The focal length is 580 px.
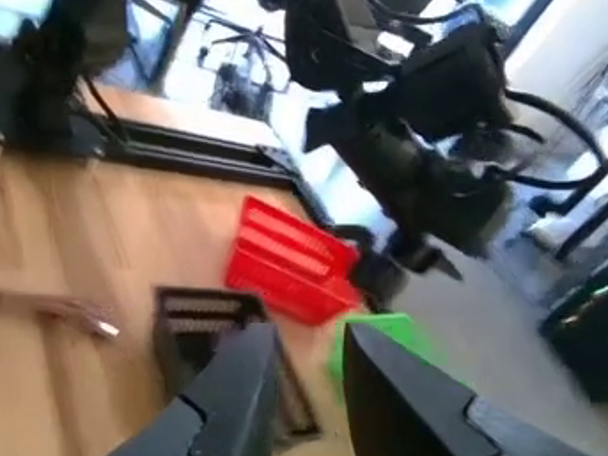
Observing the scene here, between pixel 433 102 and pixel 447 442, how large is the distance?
376 millimetres

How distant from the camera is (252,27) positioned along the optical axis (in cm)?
323.7

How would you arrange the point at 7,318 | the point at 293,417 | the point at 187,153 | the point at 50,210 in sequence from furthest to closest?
the point at 187,153
the point at 50,210
the point at 293,417
the point at 7,318

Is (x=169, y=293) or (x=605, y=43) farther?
(x=605, y=43)

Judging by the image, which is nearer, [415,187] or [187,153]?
[415,187]

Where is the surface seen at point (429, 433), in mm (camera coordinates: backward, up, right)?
(-65, -23, 14)

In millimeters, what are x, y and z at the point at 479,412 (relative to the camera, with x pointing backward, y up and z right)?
(-70, -22, 21)

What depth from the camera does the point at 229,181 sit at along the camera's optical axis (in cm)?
79.5

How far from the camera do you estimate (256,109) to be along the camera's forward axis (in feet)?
9.000

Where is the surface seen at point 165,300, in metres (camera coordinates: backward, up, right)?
(-0.490, -0.063, -0.121)

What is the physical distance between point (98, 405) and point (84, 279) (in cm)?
13.5

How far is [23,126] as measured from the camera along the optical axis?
0.607 meters

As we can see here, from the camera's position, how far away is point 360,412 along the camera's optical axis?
91 millimetres

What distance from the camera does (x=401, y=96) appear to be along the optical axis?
424mm

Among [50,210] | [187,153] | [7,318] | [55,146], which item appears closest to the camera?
[7,318]

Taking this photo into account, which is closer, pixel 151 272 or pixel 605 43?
pixel 151 272

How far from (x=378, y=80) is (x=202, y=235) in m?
0.311

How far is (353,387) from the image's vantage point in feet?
0.310

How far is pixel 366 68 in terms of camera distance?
429 millimetres

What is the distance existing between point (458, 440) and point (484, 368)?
2.659 m

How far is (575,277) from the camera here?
3322 mm

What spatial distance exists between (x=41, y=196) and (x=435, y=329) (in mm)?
2238

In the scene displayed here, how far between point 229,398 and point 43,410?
39.3 centimetres
